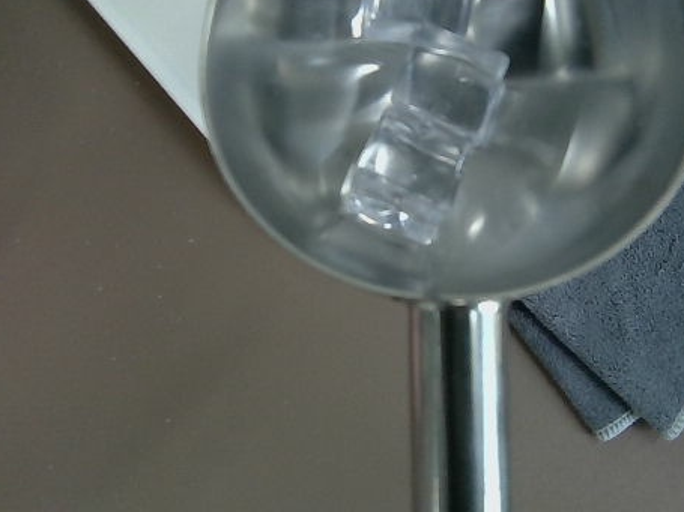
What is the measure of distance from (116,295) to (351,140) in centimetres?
21.7

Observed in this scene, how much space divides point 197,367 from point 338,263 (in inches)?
8.24

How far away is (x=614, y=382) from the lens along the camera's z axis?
1.014 ft

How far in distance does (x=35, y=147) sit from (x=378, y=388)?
0.20 metres

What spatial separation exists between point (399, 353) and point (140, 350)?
12.0 centimetres

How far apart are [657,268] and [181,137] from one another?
0.24 m

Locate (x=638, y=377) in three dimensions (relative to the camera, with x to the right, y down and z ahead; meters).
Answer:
(0.134, 0.055, 0.310)

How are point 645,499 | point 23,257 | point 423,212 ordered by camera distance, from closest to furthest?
point 423,212
point 645,499
point 23,257

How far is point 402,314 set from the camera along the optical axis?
1.081 feet

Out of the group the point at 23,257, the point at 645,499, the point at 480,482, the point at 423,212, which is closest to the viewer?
the point at 480,482

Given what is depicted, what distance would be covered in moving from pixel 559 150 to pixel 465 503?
9.6 cm

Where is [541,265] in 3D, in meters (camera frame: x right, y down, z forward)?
(0.042, 0.002, 0.143)

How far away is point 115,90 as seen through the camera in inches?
13.96

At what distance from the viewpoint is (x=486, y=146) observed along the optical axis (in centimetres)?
15.4

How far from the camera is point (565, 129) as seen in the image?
0.17 meters

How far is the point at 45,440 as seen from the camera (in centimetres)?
32.7

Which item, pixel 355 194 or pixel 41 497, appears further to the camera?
pixel 41 497

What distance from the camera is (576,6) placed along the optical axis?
0.589 feet

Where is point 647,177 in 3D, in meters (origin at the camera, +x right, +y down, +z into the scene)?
(0.088, -0.023, 0.194)

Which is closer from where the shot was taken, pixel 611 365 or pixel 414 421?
pixel 414 421

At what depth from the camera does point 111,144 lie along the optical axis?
0.35m

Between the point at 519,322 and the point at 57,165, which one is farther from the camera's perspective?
the point at 57,165

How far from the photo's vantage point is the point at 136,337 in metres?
0.33
